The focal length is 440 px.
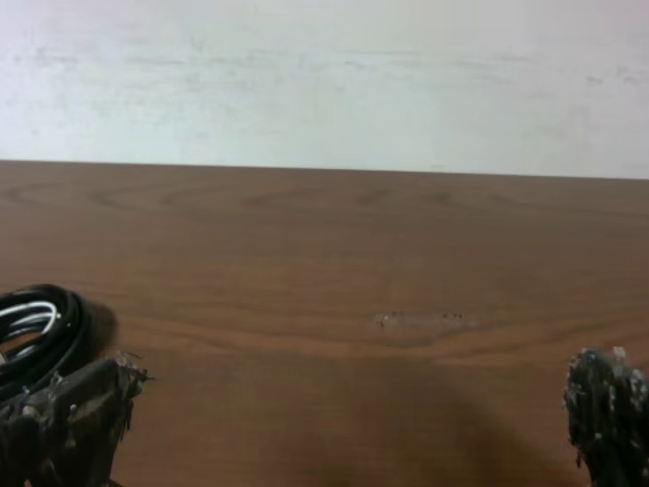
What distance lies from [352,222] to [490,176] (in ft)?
0.762

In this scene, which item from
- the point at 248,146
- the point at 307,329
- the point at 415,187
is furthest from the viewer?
the point at 248,146

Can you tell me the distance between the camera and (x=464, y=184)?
1.868 feet

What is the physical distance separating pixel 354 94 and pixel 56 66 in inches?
15.21

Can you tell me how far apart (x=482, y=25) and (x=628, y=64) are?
7.37 inches

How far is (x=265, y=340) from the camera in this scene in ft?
1.102

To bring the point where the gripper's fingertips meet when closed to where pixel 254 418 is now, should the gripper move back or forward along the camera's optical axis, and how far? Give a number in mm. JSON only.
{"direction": "forward", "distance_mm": 184}

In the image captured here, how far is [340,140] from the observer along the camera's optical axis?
59.1cm

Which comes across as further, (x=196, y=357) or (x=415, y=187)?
(x=415, y=187)

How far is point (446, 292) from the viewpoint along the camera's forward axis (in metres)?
0.381

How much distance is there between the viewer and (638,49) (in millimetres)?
502

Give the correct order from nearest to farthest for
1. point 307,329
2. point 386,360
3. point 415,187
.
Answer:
point 386,360 → point 307,329 → point 415,187

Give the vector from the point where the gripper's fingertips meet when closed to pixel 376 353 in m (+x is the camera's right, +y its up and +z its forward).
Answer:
(0.035, -0.047, 0.228)

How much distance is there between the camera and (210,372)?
0.311 meters

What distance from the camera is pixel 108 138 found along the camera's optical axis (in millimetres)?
618

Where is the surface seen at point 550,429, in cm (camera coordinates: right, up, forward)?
(14.1, -11.6, 26.7)

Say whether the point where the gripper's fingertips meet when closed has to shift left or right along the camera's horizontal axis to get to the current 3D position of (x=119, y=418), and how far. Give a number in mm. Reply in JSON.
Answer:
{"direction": "left", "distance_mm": 46}

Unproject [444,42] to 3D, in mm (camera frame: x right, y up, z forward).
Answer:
(143, 240, 517)

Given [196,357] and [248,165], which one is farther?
[248,165]

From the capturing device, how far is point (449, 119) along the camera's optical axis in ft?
1.852

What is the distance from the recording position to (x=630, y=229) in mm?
468

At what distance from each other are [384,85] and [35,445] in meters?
0.546

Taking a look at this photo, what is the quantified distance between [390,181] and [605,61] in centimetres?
29.5

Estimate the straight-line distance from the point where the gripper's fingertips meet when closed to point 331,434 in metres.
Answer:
0.192

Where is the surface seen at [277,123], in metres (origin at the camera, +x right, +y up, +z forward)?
(-0.062, 0.160, 0.587)

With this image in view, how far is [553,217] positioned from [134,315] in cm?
44.7

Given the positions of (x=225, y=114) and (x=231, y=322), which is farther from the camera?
(x=225, y=114)
